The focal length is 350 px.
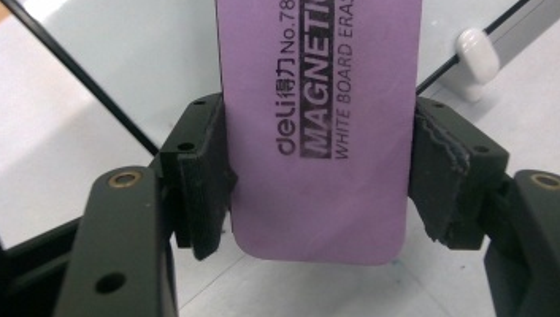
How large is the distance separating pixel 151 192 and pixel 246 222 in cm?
4.4

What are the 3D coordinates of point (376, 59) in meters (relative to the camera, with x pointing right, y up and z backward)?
(0.026, 0.027, -0.092)

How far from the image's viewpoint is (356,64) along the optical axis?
9.3cm

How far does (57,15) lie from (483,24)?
0.484ft

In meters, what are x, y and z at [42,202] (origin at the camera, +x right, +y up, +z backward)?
(-0.134, -0.025, -0.199)

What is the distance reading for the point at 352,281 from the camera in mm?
136

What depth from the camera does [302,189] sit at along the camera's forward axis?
0.346ft

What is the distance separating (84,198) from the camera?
7.55 inches

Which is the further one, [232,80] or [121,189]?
[232,80]

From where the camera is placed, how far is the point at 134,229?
2.49 inches

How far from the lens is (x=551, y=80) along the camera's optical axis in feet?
0.474

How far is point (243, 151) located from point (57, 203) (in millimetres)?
147

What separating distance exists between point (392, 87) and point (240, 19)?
4.6cm

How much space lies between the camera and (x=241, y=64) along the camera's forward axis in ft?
0.320

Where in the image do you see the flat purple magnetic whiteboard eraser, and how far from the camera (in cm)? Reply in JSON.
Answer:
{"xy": [318, 106], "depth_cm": 9.8}

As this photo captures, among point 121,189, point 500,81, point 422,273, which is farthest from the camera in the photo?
point 500,81

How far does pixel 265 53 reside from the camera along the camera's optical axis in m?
0.096

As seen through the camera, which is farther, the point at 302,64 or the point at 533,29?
the point at 533,29
